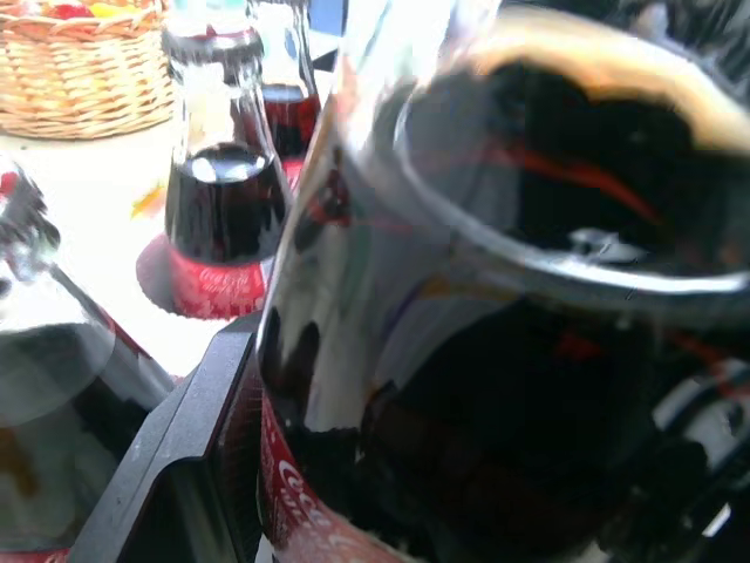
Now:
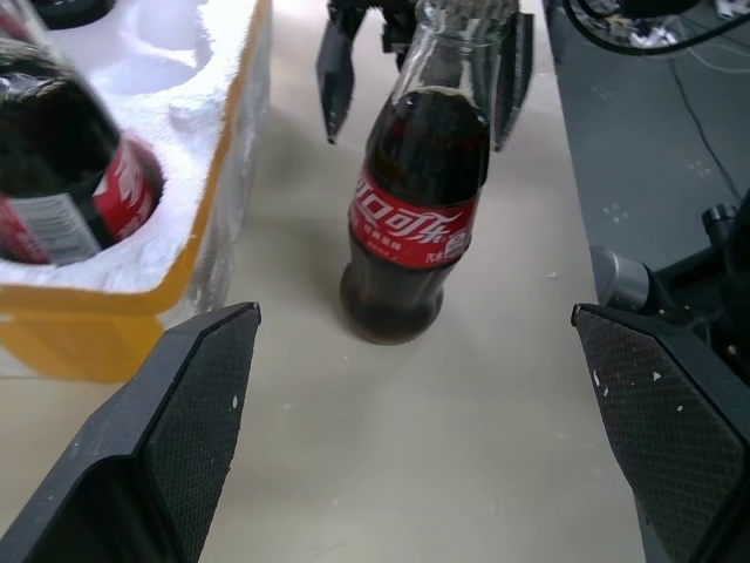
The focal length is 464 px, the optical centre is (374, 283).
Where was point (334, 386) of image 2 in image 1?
out of view
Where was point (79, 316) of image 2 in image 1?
out of view
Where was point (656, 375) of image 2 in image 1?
on the gripper
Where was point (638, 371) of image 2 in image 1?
on the gripper
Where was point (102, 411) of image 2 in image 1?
on the gripper
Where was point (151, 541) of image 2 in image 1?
on the gripper
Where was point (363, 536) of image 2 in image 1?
out of view
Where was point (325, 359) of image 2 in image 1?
out of view
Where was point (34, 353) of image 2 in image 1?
out of view
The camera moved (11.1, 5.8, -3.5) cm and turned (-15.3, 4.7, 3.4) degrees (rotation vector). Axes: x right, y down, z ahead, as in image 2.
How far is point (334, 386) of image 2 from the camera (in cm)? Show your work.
Match in image 1: out of view, so can't triangulate
Depth ≈ 22.4 cm
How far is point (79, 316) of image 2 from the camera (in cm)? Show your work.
Match in image 1: out of view, so can't triangulate
Depth ≈ 14.3 cm
